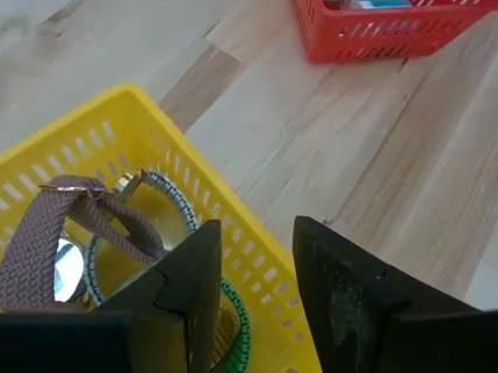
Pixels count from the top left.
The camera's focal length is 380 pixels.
Prompt: For the woven cloth strap, what's the left/right correction for the gripper?
(A) 0.078 m to the right
(B) 0.078 m to the left
Response: B

Prompt: How far do you have to raise or lower the gripper, in its own frame, to point straight at the woven cloth strap?
(A) 0.021 m up
(B) 0.021 m down
Response: B

Prompt: How far do I need to slide sideways to line up with the yellow basket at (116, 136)?
(A) 0.064 m to the left
(B) 0.064 m to the right
Response: A

Prompt: Is the yellow basket still farther away than 0.03 m along the line the tool tip is pointing?
(A) Yes
(B) No
Response: A

Prompt: How far must the jaws travel forward to reach the level of the woven cloth strap?
Response: 0.008 m

